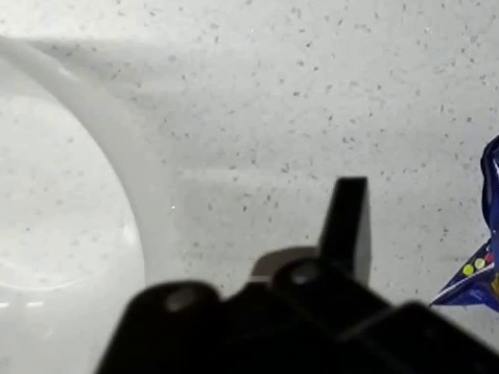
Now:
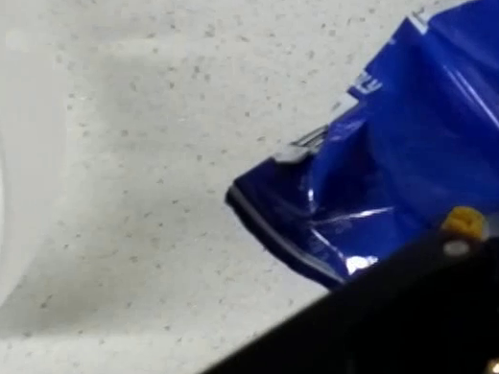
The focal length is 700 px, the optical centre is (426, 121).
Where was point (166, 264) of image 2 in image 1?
hidden
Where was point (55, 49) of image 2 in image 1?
[144, 170]
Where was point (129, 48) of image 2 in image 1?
[212, 175]
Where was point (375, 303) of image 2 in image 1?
on the gripper
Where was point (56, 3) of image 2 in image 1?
[152, 133]
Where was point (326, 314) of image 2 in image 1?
on the gripper
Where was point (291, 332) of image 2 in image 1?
on the gripper
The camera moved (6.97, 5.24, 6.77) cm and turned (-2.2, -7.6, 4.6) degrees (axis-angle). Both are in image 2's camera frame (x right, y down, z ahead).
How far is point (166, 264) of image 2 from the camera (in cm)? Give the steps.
Match in image 1: hidden, so can't triangulate
Depth by eye ≈ 33.3 cm
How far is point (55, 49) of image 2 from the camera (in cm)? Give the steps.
Match in image 1: (144, 170)
Lens distortion: small
Corrected for the turn = (144, 170) rotated by (2.2, 7.6, -4.6) degrees = (251, 159)
Parallax in x = 251 - 55 = 196 px
Pixels from centre = 251 - 426 = -175 px
Depth = (focal length * move right - pixels from centre * move ahead) / parallax = (700 * 6.97 - (-175) * 6.77) / 196 = (4879 - (-1184.75)) / 196 = 6063.75 / 196 = 30.9 cm
